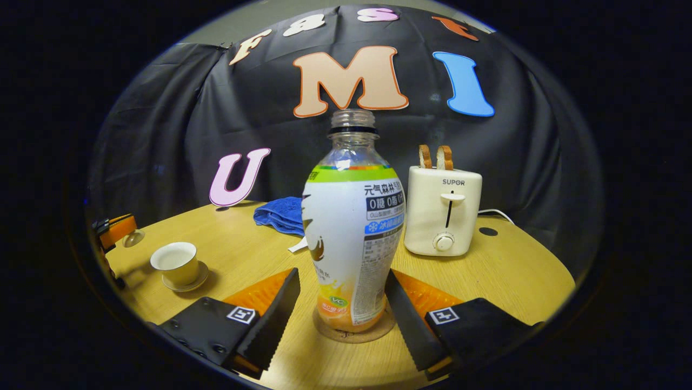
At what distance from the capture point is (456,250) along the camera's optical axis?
0.252 m

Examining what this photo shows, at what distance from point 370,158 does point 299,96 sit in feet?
2.275

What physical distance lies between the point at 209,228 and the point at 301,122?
1.853ft

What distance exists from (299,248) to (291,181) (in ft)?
1.578

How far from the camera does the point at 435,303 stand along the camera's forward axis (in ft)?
0.264

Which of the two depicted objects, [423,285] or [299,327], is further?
[299,327]

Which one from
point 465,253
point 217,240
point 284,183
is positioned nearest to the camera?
point 465,253

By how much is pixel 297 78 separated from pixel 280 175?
0.511 m

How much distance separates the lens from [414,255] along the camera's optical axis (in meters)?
0.303

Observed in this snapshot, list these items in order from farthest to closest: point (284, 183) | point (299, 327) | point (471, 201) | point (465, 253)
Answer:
point (284, 183) → point (465, 253) → point (471, 201) → point (299, 327)

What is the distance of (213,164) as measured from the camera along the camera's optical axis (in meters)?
0.777

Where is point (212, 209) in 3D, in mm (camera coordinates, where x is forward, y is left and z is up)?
(627, 613, -61)

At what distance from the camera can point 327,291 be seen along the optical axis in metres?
0.110

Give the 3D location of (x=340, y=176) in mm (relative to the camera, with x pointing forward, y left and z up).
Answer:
(89, 3, 12)

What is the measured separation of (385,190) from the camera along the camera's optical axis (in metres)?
0.089

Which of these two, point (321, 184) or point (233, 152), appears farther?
point (233, 152)

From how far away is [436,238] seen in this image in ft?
0.846

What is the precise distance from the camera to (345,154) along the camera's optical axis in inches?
3.81

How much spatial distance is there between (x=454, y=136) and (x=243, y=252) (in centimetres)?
72.3

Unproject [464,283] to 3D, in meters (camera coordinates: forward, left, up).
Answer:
(0.193, -0.182, -0.150)

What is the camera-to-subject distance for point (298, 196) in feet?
2.554

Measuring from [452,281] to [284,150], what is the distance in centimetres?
77.5

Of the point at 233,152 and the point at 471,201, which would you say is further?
the point at 233,152
